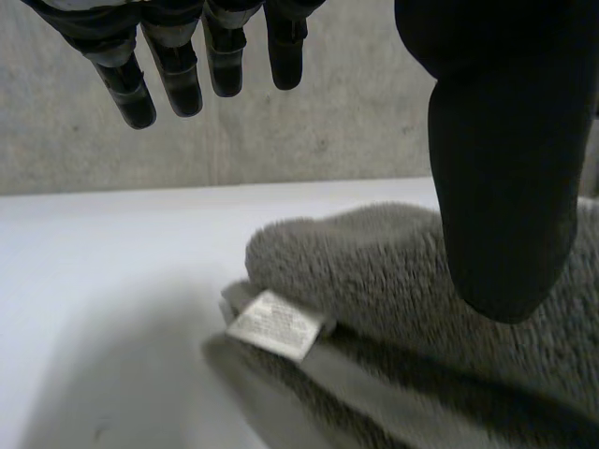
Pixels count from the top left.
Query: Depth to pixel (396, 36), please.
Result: 720 millimeters
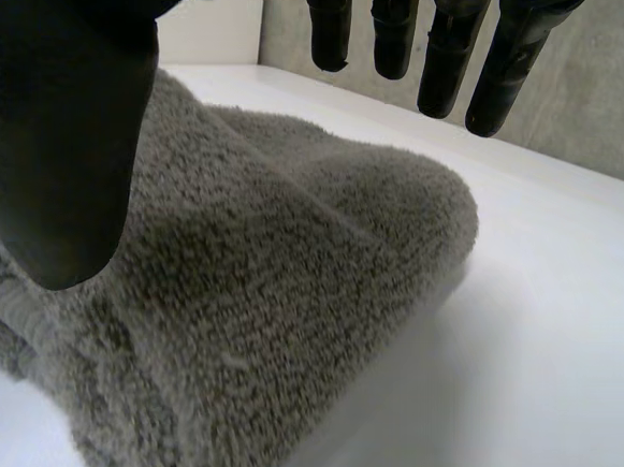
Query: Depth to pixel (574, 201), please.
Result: 452 millimeters
